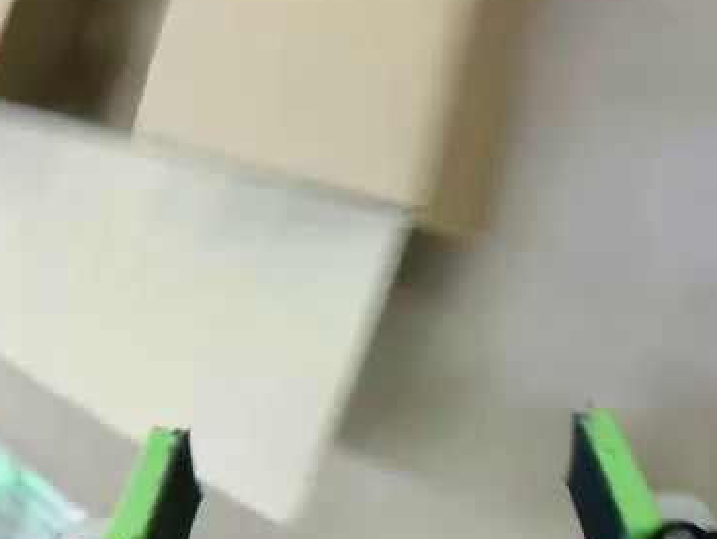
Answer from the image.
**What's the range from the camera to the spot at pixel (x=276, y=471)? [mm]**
266 millimeters.

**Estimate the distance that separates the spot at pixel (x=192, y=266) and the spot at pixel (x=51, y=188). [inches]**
4 inches.

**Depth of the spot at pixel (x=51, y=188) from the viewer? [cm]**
35 centimeters.

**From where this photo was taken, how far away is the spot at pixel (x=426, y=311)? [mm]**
371 millimeters.

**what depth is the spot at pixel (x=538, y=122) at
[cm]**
35 centimeters.

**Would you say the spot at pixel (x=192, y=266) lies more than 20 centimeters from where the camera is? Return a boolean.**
True

